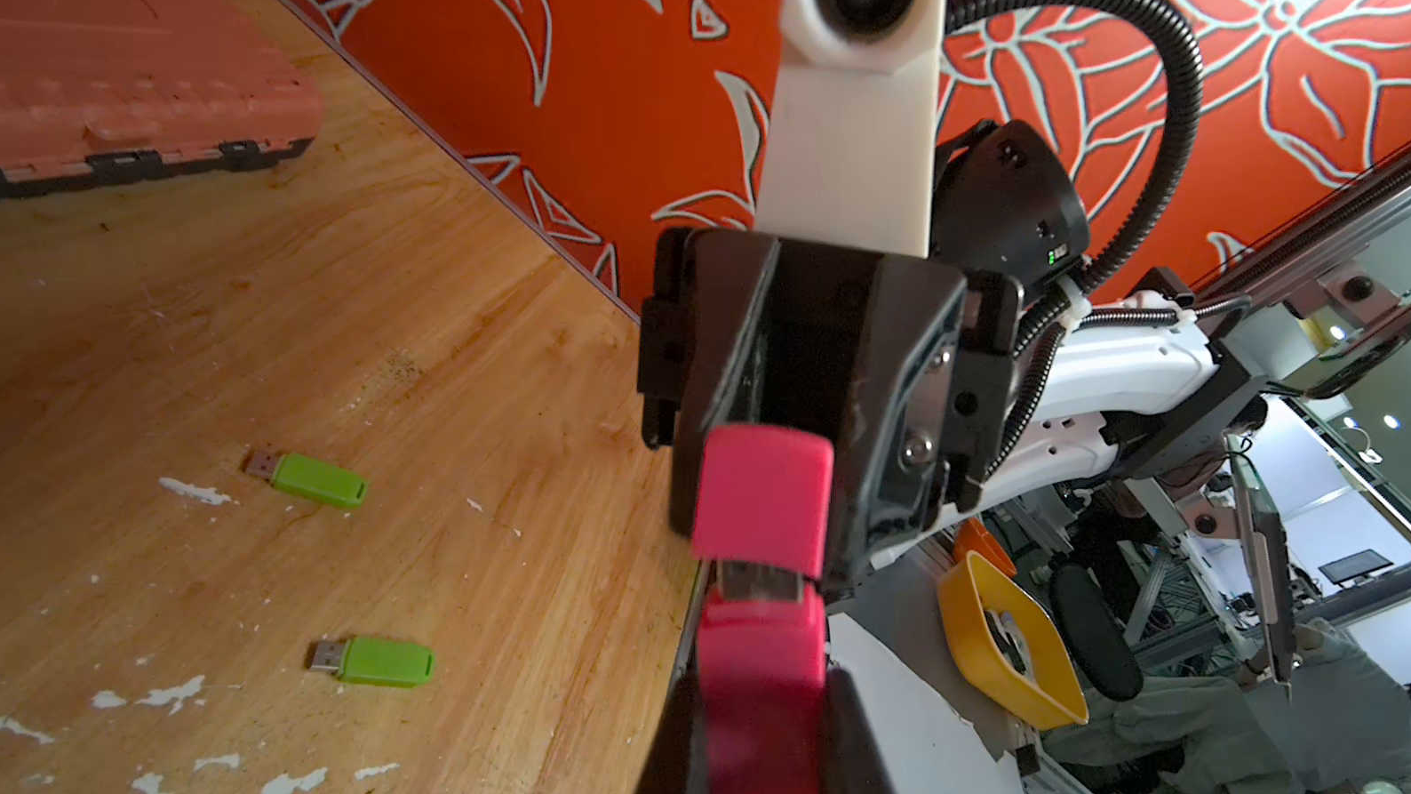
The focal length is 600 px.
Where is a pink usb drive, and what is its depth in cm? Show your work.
Position in the image: (755, 651)
Edge pixels: (697, 641), (824, 645)
Size in pixels = sqrt((824 - 697)^2 + (645 - 641)^2) = 127 px
True size: about 1.7 cm
Distance = focal length * true size / size in pixels = 600 * 1.7 / 127 = 8.0 cm
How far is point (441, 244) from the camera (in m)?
0.519
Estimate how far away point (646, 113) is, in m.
0.643
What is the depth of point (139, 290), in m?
0.331
